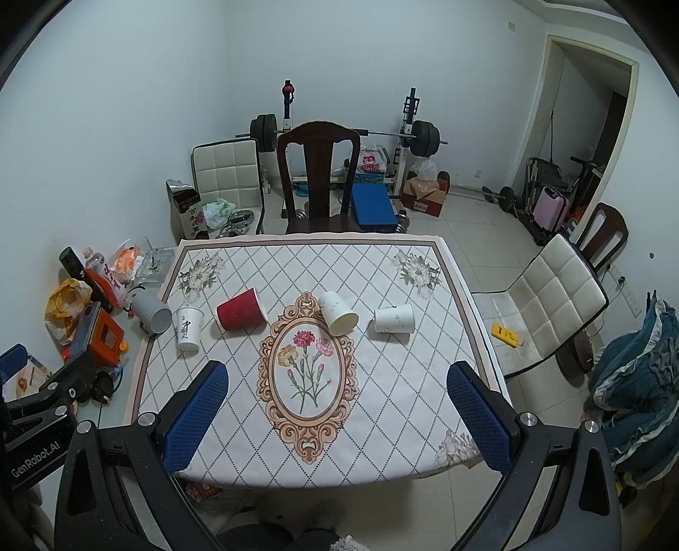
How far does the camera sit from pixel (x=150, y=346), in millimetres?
537 millimetres.

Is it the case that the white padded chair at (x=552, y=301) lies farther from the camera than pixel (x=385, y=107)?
No.

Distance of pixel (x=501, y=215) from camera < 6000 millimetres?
Yes.

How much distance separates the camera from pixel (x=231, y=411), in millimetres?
467 millimetres.

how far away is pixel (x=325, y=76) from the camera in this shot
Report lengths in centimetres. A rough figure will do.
163 centimetres.

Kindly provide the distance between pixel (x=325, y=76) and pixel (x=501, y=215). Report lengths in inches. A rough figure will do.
90 inches.

